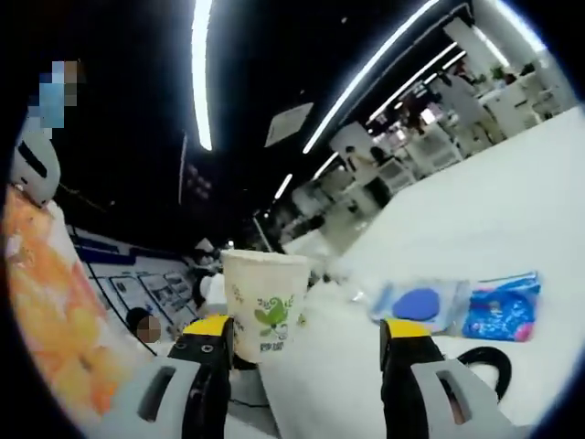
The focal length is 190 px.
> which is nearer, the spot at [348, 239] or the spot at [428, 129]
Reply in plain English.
The spot at [428, 129] is in front.
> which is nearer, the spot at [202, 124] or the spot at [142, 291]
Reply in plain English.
The spot at [202, 124] is in front.
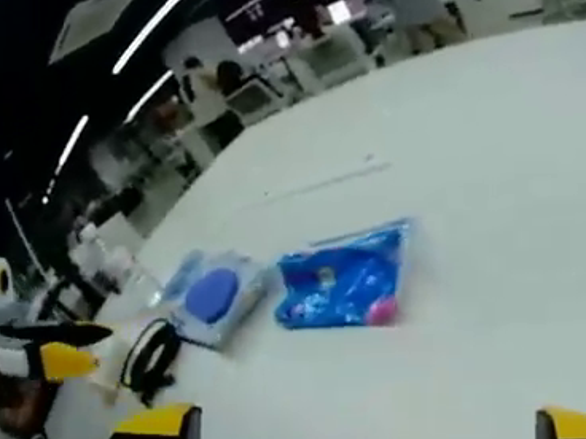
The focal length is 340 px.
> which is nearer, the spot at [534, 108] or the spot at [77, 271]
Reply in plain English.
The spot at [534, 108] is in front.
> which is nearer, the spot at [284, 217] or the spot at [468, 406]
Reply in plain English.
The spot at [468, 406] is in front.
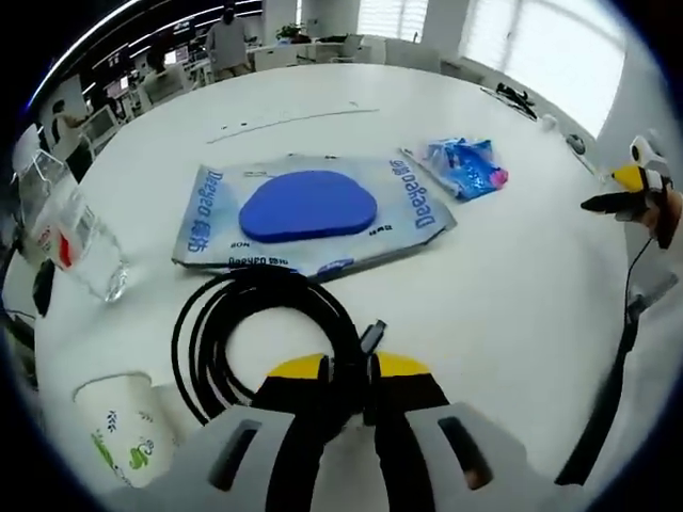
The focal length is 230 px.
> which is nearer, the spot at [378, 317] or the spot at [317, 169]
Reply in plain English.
The spot at [378, 317] is in front.
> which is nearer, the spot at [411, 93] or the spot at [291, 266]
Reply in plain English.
The spot at [291, 266] is in front.
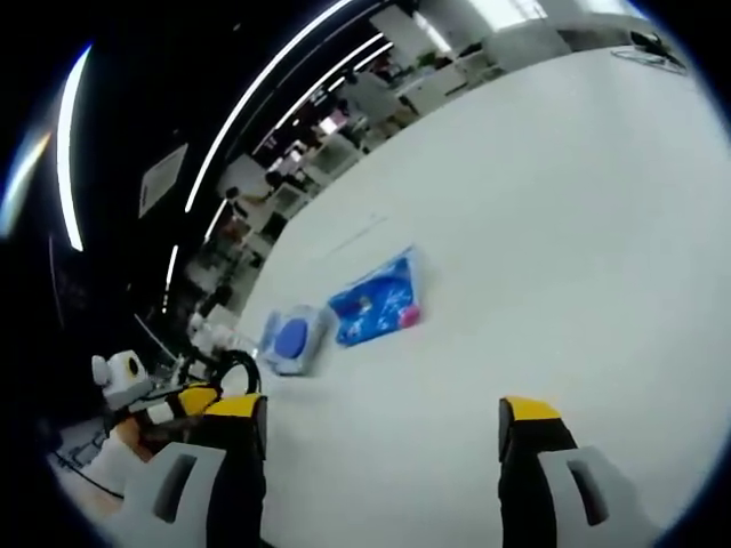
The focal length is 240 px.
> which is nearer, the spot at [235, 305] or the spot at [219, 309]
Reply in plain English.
The spot at [219, 309] is in front.
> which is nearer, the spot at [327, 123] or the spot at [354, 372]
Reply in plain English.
The spot at [354, 372] is in front.
